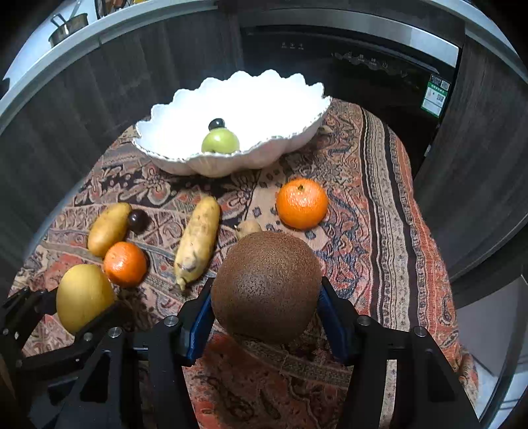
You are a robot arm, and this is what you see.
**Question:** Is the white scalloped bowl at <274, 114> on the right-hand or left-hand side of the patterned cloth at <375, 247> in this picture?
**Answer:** left

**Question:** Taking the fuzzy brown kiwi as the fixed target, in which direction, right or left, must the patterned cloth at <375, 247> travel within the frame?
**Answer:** left

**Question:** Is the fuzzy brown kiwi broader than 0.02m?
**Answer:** yes

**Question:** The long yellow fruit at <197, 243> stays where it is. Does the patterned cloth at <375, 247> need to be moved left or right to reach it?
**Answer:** left

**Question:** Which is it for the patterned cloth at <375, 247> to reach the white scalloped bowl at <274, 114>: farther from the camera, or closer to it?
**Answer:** farther

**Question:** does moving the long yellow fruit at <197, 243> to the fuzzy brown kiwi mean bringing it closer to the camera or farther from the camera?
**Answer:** closer

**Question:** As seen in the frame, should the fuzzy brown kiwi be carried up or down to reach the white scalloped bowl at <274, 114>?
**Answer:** up

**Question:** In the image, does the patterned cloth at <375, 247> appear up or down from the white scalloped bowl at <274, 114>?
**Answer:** down

